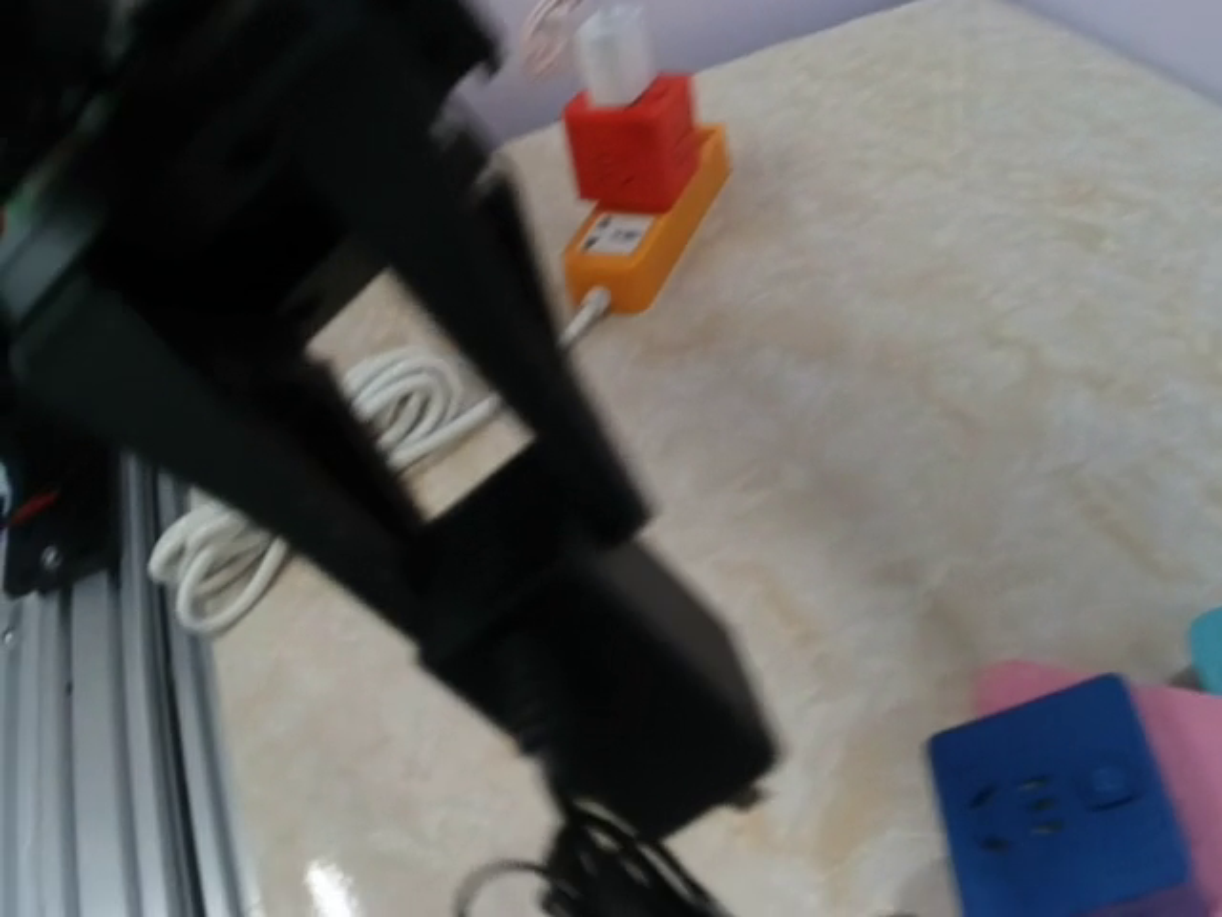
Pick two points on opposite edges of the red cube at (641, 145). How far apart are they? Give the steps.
Real size ≈ 7.5 cm
Edge pixels: (570, 155), (697, 138)
Apparent size = √((697 − 570)² + (155 − 138)²) = 128 px
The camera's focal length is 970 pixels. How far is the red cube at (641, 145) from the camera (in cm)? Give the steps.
Depth = focal length × real size ÷ apparent size = 970 × 7.5 ÷ 128 = 56.8 cm
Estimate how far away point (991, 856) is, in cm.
22.7
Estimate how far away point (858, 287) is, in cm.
51.4
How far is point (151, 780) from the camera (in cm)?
38.4
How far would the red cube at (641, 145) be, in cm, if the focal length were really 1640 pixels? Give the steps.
Depth = focal length × real size ÷ apparent size = 1640 × 7.5 ÷ 128 = 96.1 cm
